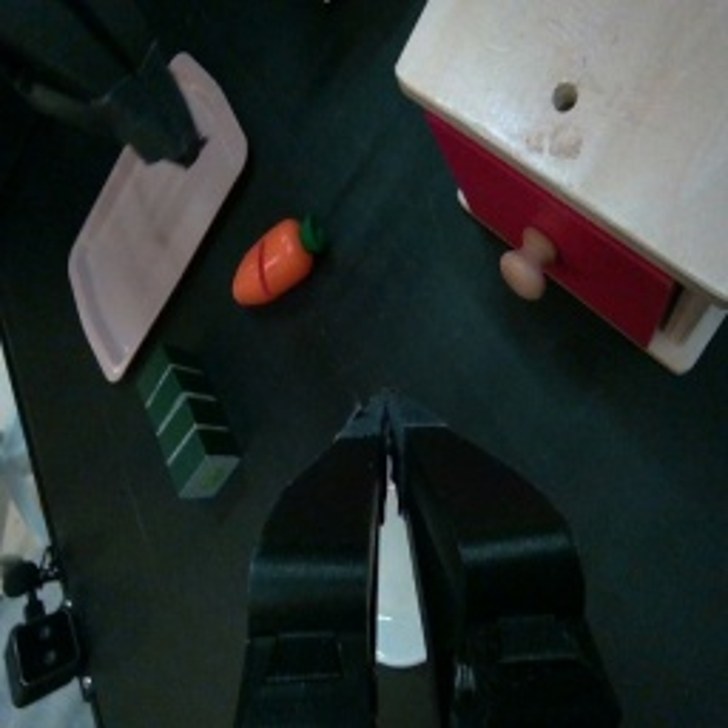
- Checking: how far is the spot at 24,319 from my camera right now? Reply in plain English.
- 0.560 m, roughly.
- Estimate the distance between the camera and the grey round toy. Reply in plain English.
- I can't see the grey round toy here.
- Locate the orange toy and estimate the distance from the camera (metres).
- 271,263, 0.335 m
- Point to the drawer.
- 584,129
